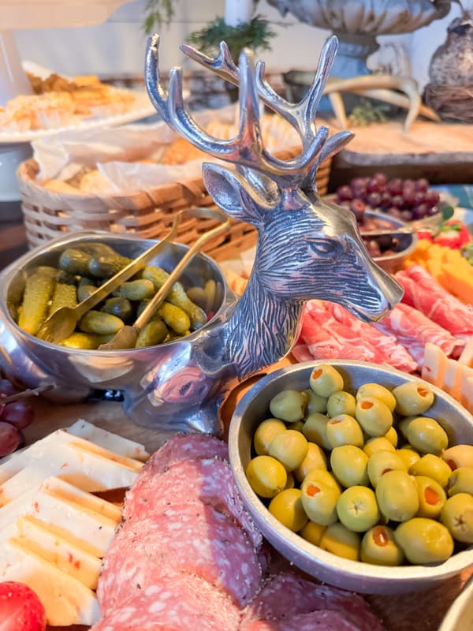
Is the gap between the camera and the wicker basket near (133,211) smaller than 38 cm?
No.
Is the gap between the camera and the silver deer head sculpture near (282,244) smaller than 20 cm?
No.
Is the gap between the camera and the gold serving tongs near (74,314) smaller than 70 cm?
Yes.
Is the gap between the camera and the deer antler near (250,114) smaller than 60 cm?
Yes.
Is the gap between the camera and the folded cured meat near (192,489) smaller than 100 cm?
Yes.
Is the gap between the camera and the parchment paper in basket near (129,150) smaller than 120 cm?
Yes.
